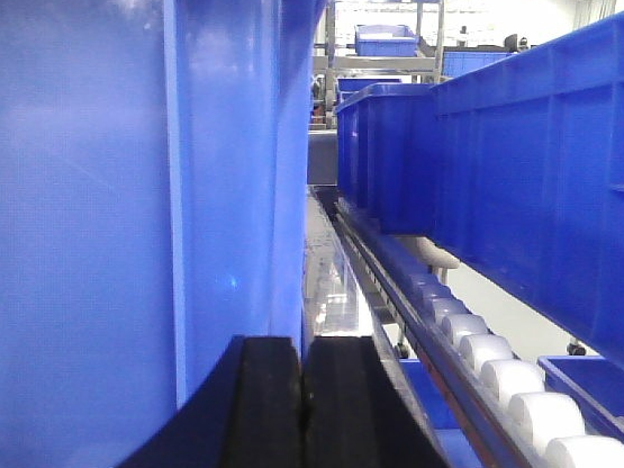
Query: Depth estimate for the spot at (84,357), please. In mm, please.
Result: 189 millimetres
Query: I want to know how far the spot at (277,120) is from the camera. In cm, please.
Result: 18.6 centimetres
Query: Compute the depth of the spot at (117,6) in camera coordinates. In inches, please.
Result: 5.9 inches
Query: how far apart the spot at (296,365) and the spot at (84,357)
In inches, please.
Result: 4.7 inches
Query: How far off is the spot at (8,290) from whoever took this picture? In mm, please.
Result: 178 millimetres
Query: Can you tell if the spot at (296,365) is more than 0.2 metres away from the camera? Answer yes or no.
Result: no
